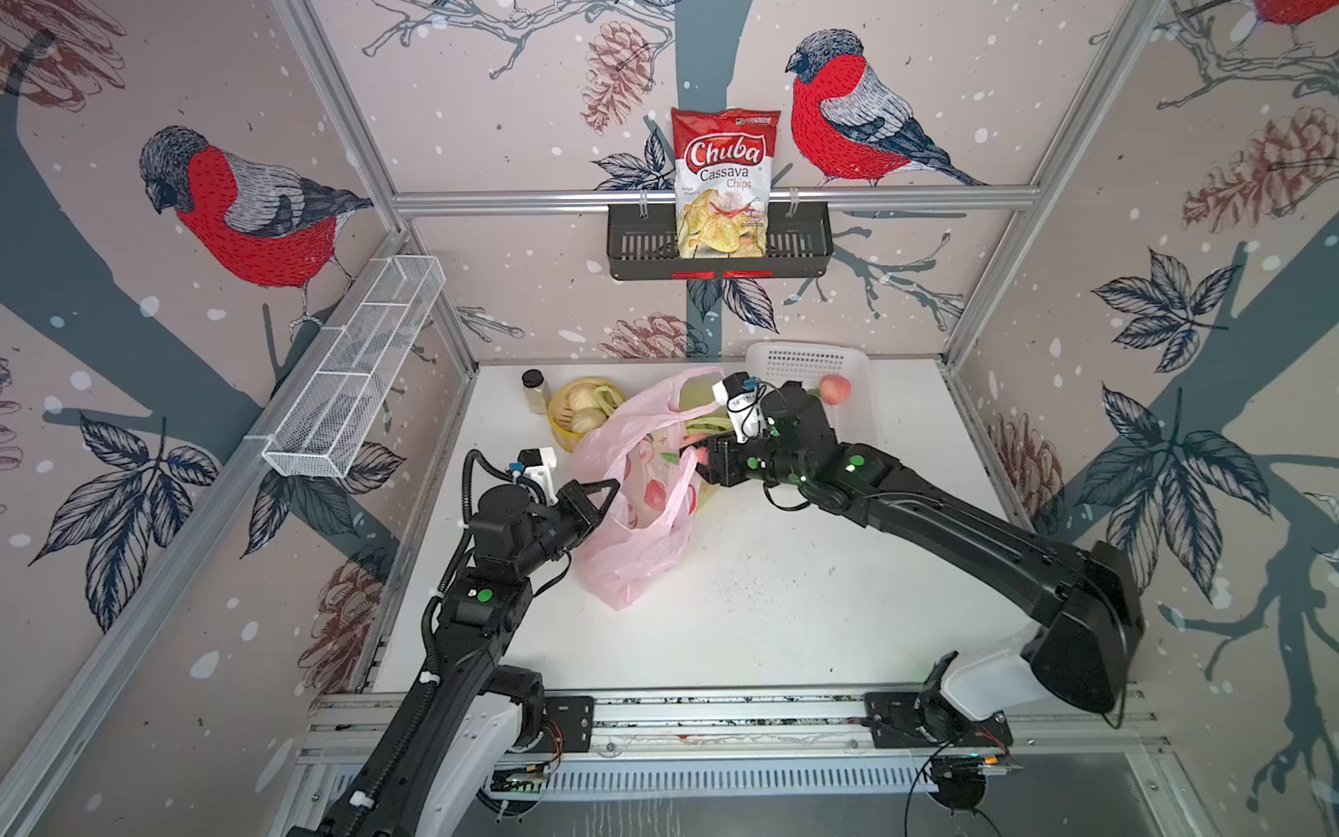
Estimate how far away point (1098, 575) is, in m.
0.455
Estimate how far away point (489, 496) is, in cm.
59.2
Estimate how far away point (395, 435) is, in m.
0.986
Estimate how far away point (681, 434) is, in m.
0.838
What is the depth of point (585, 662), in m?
0.834
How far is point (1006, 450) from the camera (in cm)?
108.3
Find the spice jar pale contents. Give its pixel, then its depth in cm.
(535, 389), 107.2 cm
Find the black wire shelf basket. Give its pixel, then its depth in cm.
(642, 240), 95.8 cm
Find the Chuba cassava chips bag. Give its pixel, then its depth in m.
(723, 204), 0.870 m
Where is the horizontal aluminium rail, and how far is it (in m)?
(909, 198), 0.967 m
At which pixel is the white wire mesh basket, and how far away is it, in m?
(352, 363), 0.800 m
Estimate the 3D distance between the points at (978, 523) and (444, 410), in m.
1.107
